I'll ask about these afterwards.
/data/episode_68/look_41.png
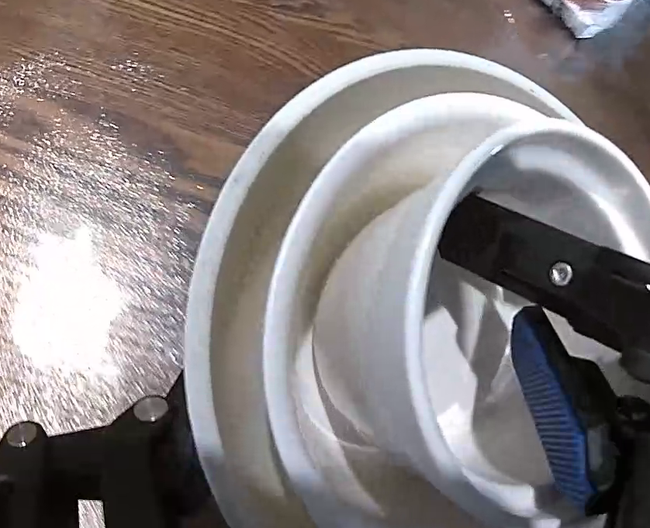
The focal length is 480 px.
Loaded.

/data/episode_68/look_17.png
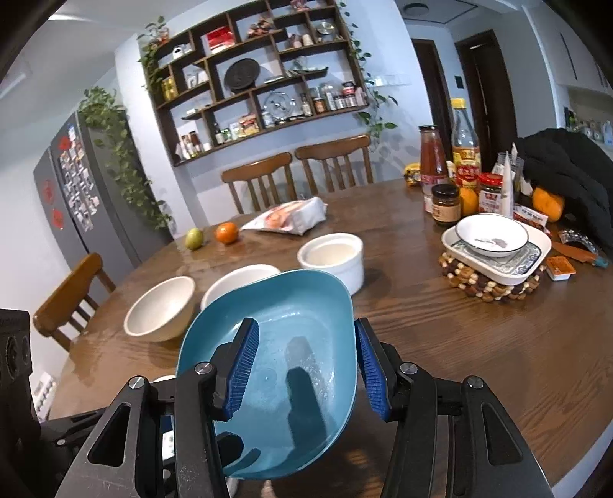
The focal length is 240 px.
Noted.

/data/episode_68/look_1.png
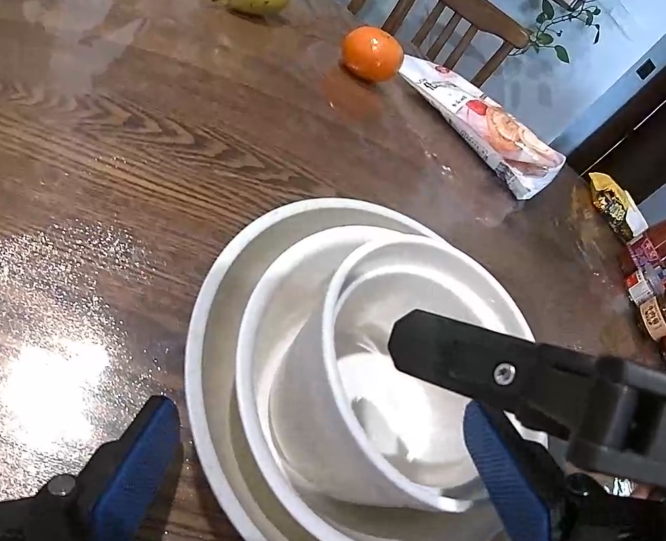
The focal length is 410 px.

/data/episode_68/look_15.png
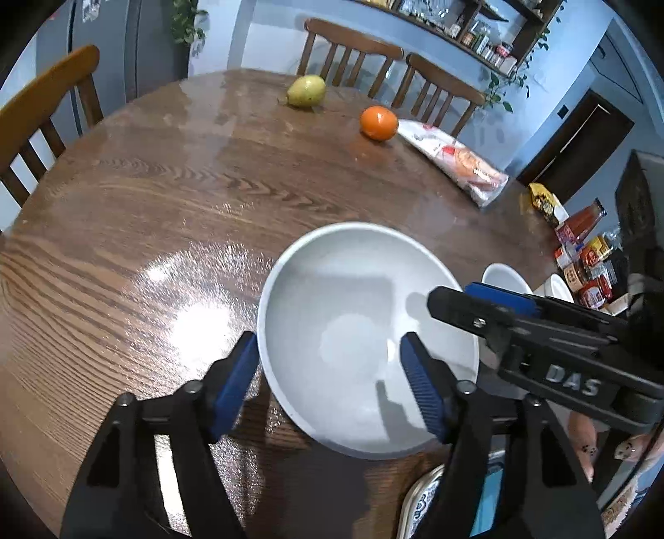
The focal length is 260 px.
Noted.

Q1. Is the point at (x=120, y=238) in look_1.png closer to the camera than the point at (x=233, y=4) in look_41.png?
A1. Yes.

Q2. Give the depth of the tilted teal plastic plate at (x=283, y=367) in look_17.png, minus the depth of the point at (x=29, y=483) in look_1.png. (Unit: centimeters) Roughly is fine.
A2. 5

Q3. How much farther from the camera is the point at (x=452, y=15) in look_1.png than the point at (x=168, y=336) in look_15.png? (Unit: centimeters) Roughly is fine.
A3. 88

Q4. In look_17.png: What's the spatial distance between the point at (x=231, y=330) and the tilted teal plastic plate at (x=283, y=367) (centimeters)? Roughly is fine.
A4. 6

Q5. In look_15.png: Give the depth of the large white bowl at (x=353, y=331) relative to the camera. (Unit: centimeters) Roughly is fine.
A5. 18

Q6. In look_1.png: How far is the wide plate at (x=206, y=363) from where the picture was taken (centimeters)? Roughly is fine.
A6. 9

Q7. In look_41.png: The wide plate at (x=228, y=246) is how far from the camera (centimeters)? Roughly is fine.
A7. 9

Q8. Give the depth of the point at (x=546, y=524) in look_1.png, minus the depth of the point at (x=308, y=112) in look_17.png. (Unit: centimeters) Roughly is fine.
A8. -110

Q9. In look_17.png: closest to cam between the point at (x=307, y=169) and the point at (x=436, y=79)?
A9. point at (x=307, y=169)

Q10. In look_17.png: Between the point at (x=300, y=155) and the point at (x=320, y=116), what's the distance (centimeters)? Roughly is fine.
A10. 26

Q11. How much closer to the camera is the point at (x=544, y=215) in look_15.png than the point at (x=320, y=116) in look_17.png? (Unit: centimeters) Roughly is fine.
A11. 63

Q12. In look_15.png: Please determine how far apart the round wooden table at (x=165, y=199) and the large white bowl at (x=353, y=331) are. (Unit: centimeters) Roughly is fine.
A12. 20

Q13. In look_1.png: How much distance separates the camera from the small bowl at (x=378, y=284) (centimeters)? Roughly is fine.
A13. 13

